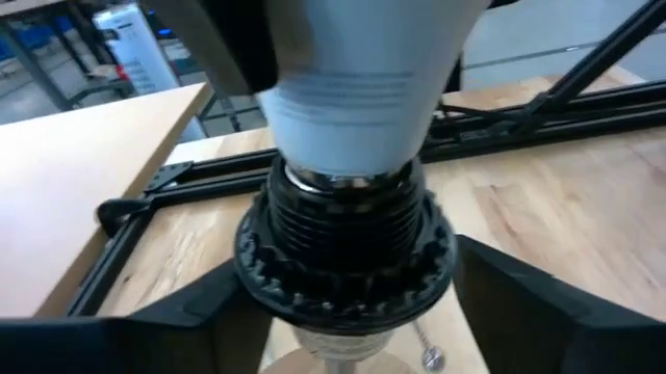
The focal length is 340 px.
Give an estimate of the distance between the point at (593, 63) and the point at (279, 327). I need it in cm.
Around 42.5 centimetres, point to point.

is the point at (449, 55) nearer to camera compared to the point at (279, 327)
Return a boolean.
True

How far from the point at (449, 55) is the point at (617, 194) (cm)?
That's roughly 39.9 centimetres.

Could you estimate how far the point at (617, 194) is from the camera (cm)?
Roughly 34.1 centimetres.

